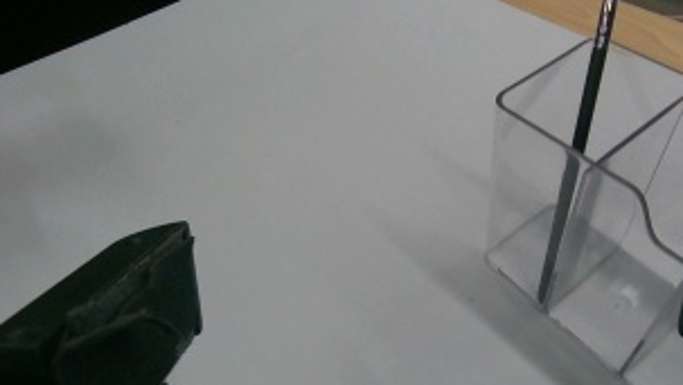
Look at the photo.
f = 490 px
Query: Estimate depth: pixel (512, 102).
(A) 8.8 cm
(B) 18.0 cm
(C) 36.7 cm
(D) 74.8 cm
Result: (B)
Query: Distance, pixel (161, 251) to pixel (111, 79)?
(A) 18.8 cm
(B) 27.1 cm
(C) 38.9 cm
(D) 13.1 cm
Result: (C)
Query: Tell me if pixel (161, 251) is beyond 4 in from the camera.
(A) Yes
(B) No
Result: (B)
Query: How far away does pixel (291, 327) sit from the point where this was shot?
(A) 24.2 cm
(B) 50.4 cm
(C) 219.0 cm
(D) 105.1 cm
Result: (A)
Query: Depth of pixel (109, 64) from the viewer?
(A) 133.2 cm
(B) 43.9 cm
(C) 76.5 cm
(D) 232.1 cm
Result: (B)
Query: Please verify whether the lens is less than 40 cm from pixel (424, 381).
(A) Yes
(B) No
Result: (A)
